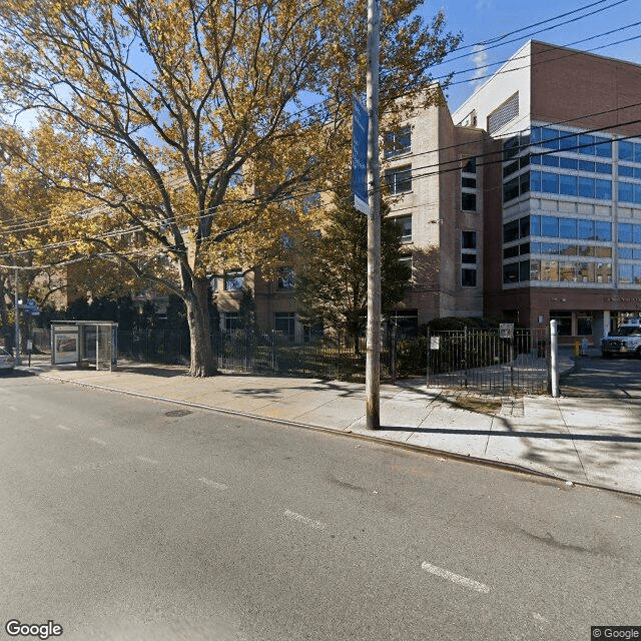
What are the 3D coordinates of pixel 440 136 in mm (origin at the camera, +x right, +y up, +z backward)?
(8237, 12649, -25484)

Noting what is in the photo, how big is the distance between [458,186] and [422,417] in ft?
86.2

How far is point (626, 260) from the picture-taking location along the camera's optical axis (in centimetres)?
3061

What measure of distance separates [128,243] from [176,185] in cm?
563

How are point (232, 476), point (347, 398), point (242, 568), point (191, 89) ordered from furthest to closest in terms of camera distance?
point (191, 89), point (347, 398), point (232, 476), point (242, 568)

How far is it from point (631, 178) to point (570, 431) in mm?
33906

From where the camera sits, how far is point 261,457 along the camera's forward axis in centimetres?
616

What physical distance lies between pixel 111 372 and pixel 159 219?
7782 mm

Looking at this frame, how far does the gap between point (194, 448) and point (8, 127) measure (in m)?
15.3

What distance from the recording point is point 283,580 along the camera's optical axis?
3.12 meters

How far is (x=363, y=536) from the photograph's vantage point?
3797mm

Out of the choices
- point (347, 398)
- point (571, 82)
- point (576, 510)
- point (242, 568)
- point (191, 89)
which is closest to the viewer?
point (242, 568)

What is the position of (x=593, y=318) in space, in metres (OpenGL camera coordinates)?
(23.01, 0.13, -31.22)

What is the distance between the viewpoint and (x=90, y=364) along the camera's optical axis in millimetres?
20062

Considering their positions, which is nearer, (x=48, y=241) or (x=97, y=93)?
(x=97, y=93)

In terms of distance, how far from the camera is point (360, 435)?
24.4 feet

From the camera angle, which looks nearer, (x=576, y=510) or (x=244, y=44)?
(x=576, y=510)

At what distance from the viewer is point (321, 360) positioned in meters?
14.6

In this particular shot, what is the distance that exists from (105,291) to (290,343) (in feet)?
55.6

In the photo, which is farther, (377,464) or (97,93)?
(97,93)

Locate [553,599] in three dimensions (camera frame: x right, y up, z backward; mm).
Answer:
(1834, -2197, -2916)

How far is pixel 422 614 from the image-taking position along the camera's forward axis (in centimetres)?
275

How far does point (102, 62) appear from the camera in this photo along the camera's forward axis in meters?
12.4
